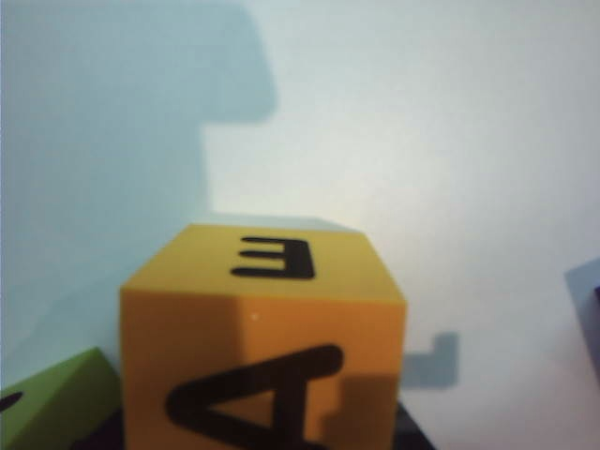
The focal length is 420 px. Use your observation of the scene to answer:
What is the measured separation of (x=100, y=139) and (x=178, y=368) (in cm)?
7.1

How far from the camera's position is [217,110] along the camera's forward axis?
11.1 cm

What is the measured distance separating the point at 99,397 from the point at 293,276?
0.07 meters

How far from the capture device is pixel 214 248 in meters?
0.09

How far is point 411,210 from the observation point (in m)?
0.12

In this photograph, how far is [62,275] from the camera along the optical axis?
0.388ft

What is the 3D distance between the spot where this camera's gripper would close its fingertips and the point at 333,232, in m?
0.04

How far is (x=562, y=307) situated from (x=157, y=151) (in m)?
0.12

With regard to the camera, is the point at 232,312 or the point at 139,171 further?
the point at 139,171

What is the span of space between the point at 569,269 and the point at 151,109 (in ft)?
0.41

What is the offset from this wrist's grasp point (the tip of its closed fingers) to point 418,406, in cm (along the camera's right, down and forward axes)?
(4.4, 1.8, 3.8)

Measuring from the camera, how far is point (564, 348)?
0.429 feet

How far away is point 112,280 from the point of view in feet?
0.39

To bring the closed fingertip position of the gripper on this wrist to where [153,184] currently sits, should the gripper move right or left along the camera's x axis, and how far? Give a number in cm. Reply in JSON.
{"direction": "left", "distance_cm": 3.2}

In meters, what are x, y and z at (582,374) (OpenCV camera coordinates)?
(0.086, 0.046, 0.133)

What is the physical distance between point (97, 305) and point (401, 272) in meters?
0.09

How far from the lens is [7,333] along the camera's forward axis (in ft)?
0.40

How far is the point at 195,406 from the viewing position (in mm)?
68

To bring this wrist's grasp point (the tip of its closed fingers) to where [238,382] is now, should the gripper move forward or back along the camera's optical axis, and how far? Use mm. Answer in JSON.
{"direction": "back", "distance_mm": 27}

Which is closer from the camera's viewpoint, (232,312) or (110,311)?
(232,312)

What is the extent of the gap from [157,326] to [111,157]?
0.07 m

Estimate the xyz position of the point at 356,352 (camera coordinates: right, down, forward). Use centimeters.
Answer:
(0.8, 2.0, 6.6)

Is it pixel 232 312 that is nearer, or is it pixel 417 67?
pixel 232 312

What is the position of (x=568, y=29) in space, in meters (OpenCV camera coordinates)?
(0.068, -0.051, 0.111)

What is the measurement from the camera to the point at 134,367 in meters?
0.07
